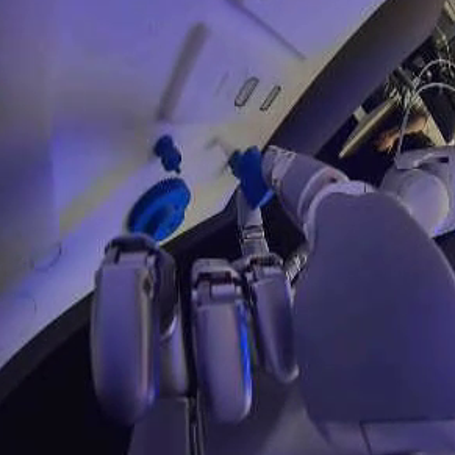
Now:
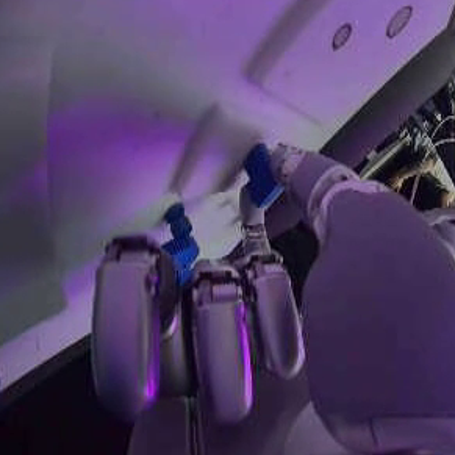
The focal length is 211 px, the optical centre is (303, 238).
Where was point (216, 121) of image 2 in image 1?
[201, 44]
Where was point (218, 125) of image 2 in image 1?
[203, 49]
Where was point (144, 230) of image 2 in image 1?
[135, 166]
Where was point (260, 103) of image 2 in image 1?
[241, 28]
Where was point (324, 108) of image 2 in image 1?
[304, 39]
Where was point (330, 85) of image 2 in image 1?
[308, 13]
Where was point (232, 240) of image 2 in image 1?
[224, 191]
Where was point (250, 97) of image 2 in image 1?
[232, 21]
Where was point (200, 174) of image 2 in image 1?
[188, 97]
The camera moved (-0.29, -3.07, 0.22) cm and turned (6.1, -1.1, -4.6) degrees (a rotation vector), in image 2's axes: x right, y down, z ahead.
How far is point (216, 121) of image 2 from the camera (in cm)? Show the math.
Same point in image 1: (201, 44)
Lens distortion: too large to triangulate
Depth by eye ≈ 8.7 cm
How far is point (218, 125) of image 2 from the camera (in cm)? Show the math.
Same point in image 1: (203, 49)
Lens distortion: too large to triangulate
Depth by eye ≈ 8.9 cm
